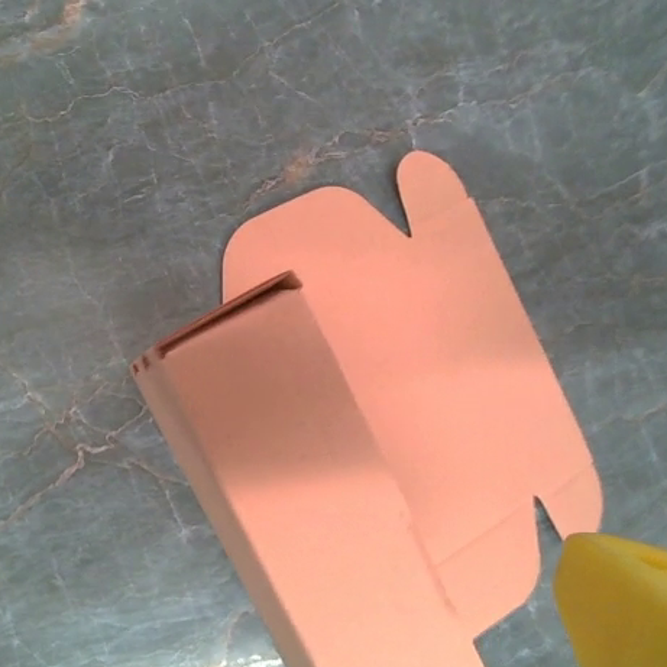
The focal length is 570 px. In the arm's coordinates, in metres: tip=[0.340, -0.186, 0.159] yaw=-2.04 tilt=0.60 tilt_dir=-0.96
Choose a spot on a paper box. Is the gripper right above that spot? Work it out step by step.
Paper box: at (288, 476)
Spot straight below the gripper: (218, 508)
Offset right in the image ≈ 0.017 m
Offset up in the image ≈ 0.006 m
Image right, in the arm's axes = (cos(yaw), sin(yaw)) = (cos(-2.04), sin(-2.04)) = (-0.452, -0.892)
Image up, in the arm's axes = (-sin(yaw), cos(yaw)) = (0.892, -0.452)
Move = offset right * image right + offset up * image up = 0.017 * (-0.452, -0.892) + 0.006 * (0.892, -0.452) = (-0.002, -0.018) m
Target = tip + move = (0.340, -0.186) + (-0.002, -0.018) = (0.338, -0.204) m
Distance to move = sqrt((-0.002)^2 + (-0.018)^2) = 0.018 m
Lined up (within 0.02 m)? 0.018 < 0.02, so yes
